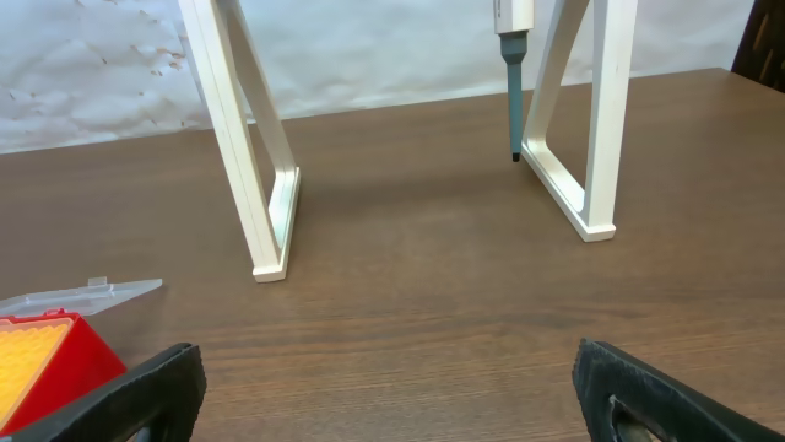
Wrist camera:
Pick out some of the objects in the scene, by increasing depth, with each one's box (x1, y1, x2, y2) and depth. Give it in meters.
white pipette stand: [179, 0, 637, 282], 0.275 m
clear plastic lid: [0, 277, 162, 317], 0.345 m

